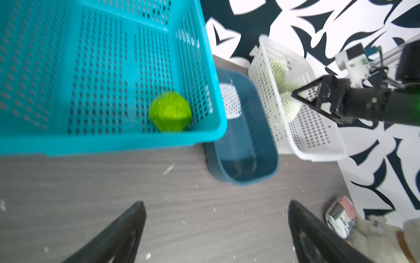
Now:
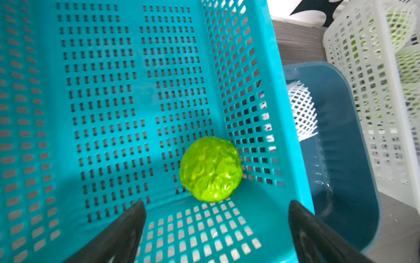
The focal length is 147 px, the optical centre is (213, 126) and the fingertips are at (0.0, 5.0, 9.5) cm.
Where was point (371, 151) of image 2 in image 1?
[274, 134]
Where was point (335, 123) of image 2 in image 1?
[253, 112]
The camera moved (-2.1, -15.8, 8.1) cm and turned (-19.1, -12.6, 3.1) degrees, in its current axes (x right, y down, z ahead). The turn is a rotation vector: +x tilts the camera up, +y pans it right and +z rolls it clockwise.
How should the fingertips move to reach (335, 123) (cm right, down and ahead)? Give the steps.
Match in image 1: (253, 112)
Lens distortion: small
With the camera's turn undone = (253, 112) rotated by (19.1, 12.6, -3.1) degrees = (295, 51)
Parallax in y = 51 - 123 = -72 px
Pixels from centre = 51 - 126 = -75 px
Depth = (focal length * move down - pixels from centre * move ahead) / parallax = (147 * (-15.8) - (-75) * 8.1) / (-72) = (-2322.6 - (-607.5)) / (-72) = -1715.1 / (-72) = 23.8 cm
Right of the camera = (x - centre x) * depth / focal length = (335 - 213) * 23.8 / 147 = 19.8 cm
Down from the camera = (y - centre y) * depth / focal length = (123 - 126) * 23.8 / 147 = -0.5 cm
Offset = (right, down, depth) - fingertips = (19.8, -0.5, 23.8) - (0.0, 5.0, 9.5) = (19.8, -5.5, 14.3) cm
If I closed now, would that point be between the fingertips? no
